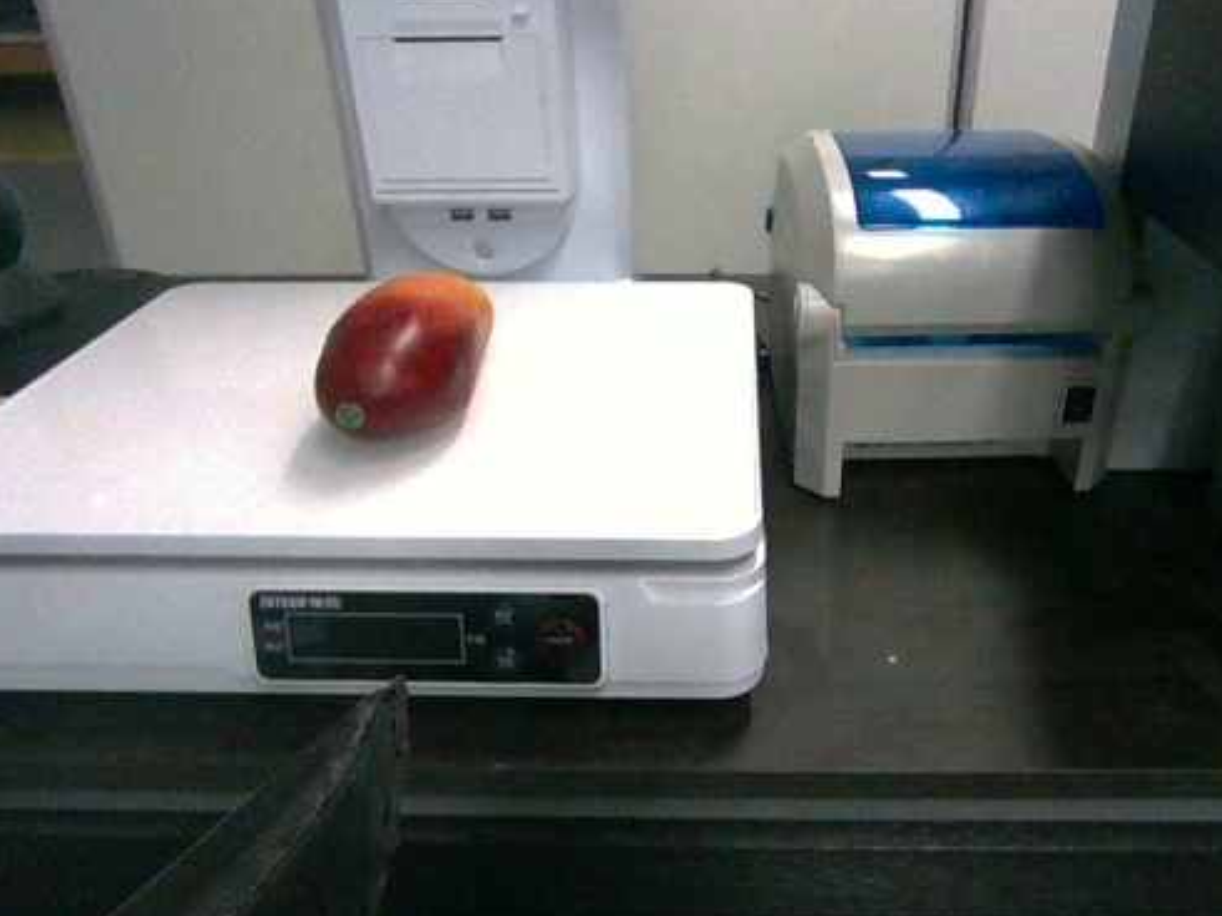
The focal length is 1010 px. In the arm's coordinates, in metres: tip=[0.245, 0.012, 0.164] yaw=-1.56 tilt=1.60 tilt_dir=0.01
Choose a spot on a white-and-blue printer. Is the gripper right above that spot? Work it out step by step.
White-and-blue printer: at (956, 294)
Spot straight below the gripper: below the image
Gap right in the image ≈ 0.107 m
Gap up in the image ≈ 0.409 m
Image right, in the arm's axes = (cos(yaw), sin(yaw)) = (cos(-1.56), sin(-1.56)) = (0.011, -1.000)
Image up, in the arm's axes = (-sin(yaw), cos(yaw)) = (1.000, 0.011)
Move = gap right × image right + gap up × image up = 0.107 × (0.011, -1.000) + 0.409 × (1.000, 0.011) = (0.410, -0.103) m
Target = tip + move = (0.245, 0.012) + (0.410, -0.103) = (0.655, -0.091) m
Length of the move = √(0.410² + (-0.103)²) = 0.423 m
Lined up (within 0.02 m)? 0.423 ≥ 0.02, so no
